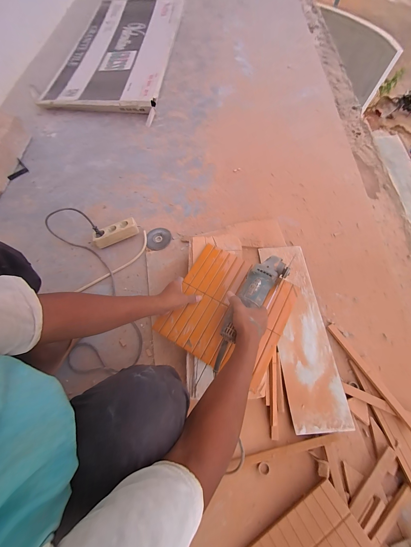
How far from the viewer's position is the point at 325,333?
1.970 feet

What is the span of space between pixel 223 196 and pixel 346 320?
0.634 meters

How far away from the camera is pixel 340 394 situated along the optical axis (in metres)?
0.539

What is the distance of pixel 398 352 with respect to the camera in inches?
24.01

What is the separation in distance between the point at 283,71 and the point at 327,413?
180.3 cm

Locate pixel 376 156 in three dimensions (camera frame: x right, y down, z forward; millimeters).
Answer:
(835, -571, 974)

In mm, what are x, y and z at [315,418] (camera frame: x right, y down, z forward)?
(283, 376, 516)

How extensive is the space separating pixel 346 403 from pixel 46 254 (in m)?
1.061

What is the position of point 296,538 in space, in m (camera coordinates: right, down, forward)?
(0.194, 0.567, 0.427)

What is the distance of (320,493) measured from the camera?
0.449 metres

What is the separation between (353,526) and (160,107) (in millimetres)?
1650

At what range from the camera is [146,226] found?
78.8cm

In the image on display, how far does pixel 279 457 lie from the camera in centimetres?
49.3

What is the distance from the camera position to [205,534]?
1.491ft

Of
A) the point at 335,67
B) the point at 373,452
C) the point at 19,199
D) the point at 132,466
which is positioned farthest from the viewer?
the point at 335,67

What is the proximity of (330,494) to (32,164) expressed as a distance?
1524mm

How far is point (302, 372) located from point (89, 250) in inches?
32.08

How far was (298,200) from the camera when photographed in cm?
83.3

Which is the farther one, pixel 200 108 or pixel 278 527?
pixel 200 108

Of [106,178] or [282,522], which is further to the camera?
[106,178]

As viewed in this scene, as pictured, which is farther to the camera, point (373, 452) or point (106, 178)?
point (106, 178)

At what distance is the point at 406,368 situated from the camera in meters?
0.593

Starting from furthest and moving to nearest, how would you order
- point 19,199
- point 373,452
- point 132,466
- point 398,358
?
point 19,199 → point 398,358 → point 373,452 → point 132,466
